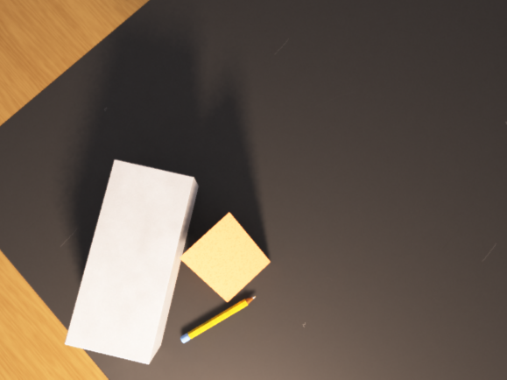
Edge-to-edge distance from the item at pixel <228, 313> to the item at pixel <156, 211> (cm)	2.1
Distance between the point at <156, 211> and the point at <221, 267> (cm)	10.0
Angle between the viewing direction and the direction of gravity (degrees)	7
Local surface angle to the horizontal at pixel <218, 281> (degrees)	46
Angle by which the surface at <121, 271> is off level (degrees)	0
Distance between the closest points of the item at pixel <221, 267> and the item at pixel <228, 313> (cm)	0.7
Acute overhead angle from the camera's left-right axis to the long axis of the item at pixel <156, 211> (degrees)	78
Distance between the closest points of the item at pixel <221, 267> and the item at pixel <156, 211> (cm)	0.5
